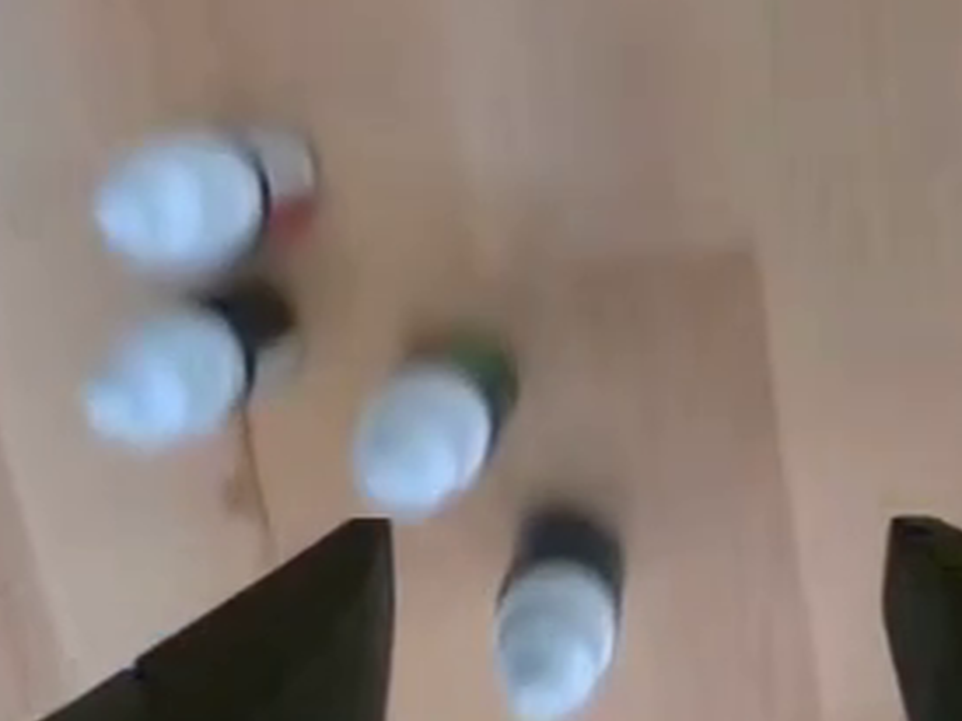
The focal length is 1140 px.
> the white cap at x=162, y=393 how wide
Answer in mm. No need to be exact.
16 mm
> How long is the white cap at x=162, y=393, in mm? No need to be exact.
24 mm
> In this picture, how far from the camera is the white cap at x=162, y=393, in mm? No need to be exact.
148 mm
